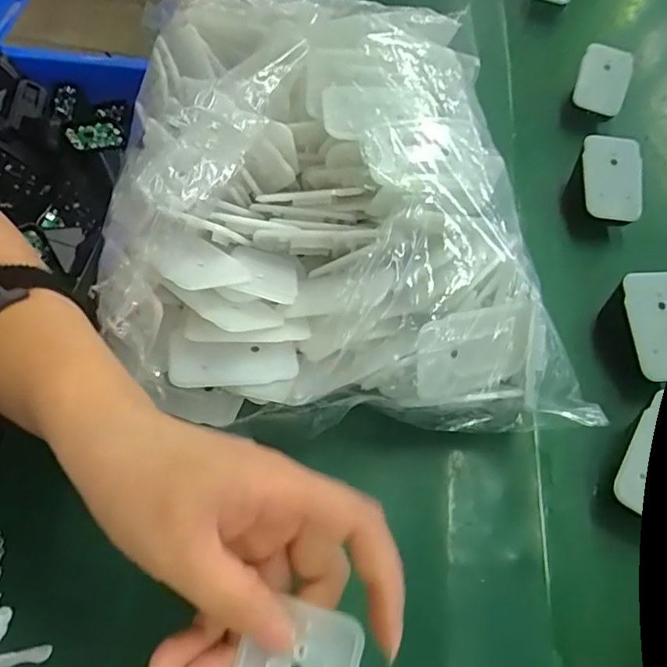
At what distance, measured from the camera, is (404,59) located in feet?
1.054

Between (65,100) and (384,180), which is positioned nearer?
(384,180)

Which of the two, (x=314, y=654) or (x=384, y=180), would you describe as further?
(x=384, y=180)

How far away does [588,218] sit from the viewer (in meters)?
0.398

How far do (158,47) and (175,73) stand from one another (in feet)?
0.071

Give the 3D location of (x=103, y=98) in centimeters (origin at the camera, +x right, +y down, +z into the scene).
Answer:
(-28.8, -29.4, 67.5)

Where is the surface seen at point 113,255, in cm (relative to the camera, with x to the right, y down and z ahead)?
(-12.7, -4.5, 31.2)

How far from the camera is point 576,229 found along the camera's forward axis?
1.327 ft

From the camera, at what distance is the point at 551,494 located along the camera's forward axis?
304 millimetres

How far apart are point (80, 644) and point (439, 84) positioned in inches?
13.99

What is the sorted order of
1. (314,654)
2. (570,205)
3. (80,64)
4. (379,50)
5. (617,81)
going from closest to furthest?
(314,654), (379,50), (570,205), (617,81), (80,64)

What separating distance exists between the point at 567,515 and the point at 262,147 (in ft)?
0.913

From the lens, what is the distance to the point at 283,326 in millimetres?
298

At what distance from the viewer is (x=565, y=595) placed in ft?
0.895

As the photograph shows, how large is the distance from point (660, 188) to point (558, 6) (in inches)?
8.87

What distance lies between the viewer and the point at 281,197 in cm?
33.6

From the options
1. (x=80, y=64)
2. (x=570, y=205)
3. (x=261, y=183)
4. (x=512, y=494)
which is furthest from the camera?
(x=80, y=64)

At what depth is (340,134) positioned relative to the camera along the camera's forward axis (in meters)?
0.302

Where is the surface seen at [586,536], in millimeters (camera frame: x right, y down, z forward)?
(137, 110, 292)

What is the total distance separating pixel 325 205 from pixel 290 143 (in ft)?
0.153

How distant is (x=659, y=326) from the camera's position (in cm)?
32.3

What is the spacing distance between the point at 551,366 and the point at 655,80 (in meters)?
0.330
